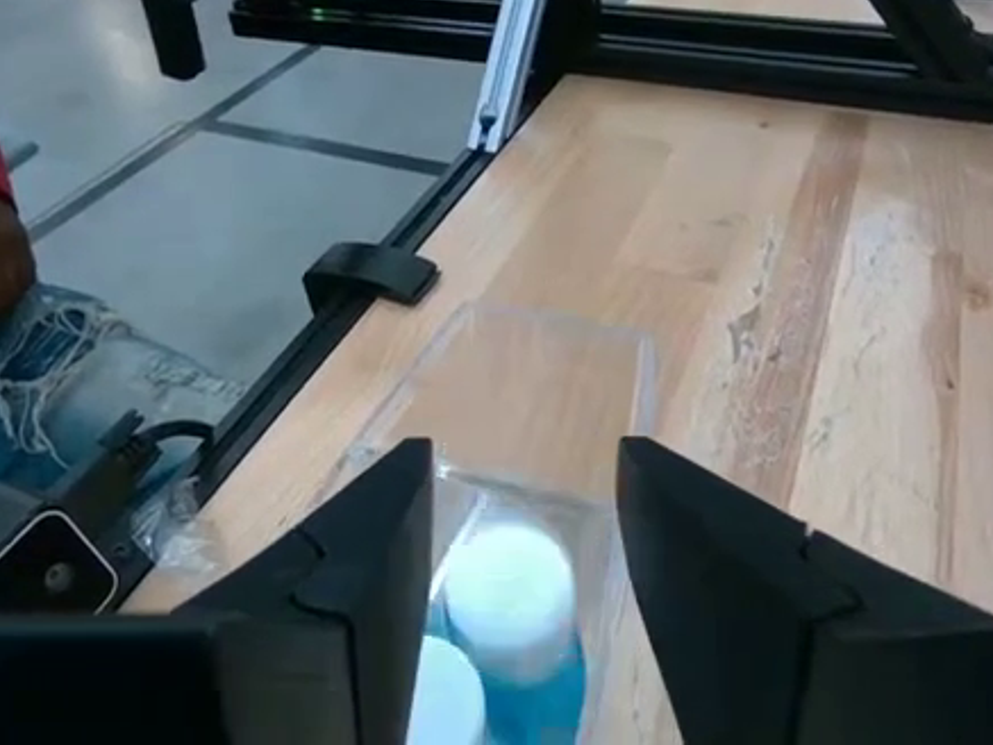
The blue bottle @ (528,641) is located 0.029m from the end effector's fingertips.
